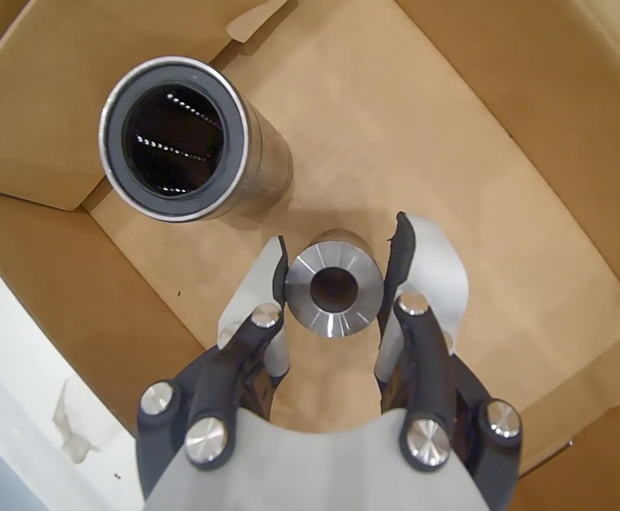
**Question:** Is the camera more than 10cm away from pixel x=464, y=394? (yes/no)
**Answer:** no

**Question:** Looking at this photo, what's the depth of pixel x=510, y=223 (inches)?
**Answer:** roughly 5.3in

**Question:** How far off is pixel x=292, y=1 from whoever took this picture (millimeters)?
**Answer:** roughly 134mm

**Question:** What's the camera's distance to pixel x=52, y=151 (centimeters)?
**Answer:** roughly 13.9cm

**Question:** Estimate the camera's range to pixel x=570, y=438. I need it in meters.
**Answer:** roughly 0.150m

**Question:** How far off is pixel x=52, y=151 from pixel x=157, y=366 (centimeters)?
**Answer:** roughly 11.3cm

